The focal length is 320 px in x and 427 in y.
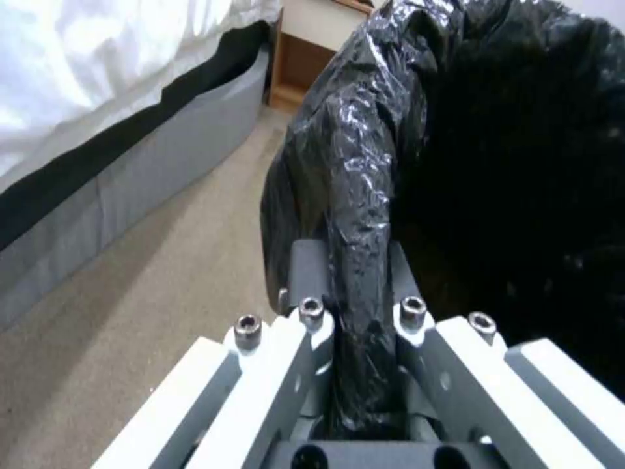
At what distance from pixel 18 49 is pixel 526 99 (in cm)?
41.8

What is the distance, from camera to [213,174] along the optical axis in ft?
3.344

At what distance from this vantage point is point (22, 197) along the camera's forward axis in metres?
0.402

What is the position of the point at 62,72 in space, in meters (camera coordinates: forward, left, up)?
(0.351, 0.280, 0.135)

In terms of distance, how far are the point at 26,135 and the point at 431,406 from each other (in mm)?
422

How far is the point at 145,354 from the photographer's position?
22.23 inches

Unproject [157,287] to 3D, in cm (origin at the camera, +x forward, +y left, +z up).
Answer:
(66.8, 32.8, -8.5)

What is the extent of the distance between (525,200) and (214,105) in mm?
906

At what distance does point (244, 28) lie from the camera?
1.127 metres

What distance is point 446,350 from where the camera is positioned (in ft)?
0.247

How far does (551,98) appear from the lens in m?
0.160

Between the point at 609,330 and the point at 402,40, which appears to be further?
the point at 609,330

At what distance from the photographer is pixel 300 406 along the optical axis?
0.272 feet

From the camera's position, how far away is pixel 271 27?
1.470m

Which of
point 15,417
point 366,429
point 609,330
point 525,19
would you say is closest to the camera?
point 366,429

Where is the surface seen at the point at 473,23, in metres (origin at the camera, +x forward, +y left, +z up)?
(0.144, -0.073, 0.072)

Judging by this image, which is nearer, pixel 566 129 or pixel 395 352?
pixel 395 352

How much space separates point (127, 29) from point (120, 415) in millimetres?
431

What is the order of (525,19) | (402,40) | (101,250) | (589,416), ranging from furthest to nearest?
(101,250)
(525,19)
(402,40)
(589,416)

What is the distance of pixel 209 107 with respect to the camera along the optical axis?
92.1cm

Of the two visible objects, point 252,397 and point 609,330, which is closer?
point 252,397

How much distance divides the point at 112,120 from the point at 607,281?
1.915 feet

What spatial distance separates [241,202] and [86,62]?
0.585 metres
